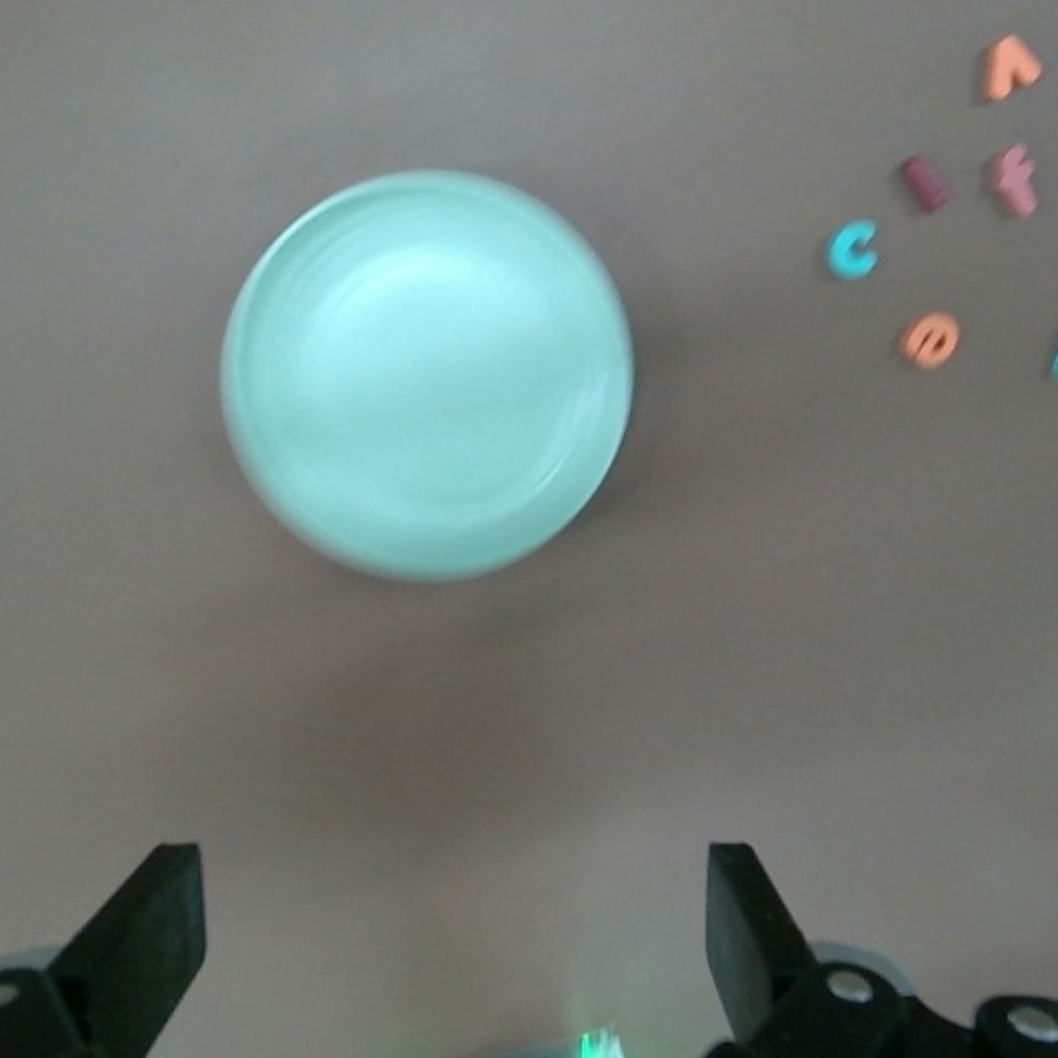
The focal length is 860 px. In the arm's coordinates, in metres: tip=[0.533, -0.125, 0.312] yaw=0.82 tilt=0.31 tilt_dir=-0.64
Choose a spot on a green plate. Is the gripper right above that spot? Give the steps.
Green plate: at (430, 378)
Spot straight below the gripper: (468, 434)
Gap right in the image: about -0.018 m
Gap up in the image: about 0.030 m
Image right, in the arm's axes = (cos(yaw), sin(yaw)) = (cos(0.82), sin(0.82)) = (0.682, 0.731)
Image up, in the arm's axes = (-sin(yaw), cos(yaw)) = (-0.731, 0.682)
Move = gap right * image right + gap up * image up = -0.018 * (0.682, 0.731) + 0.030 * (-0.731, 0.682) = (-0.034, 0.007) m
Target = tip + move = (0.533, -0.125) + (-0.034, 0.007) = (0.499, -0.118) m
Length of the move = sqrt((-0.034)^2 + 0.007^2) = 0.035 m
Lined up (within 0.02 m)? 0.035 >= 0.02, so no
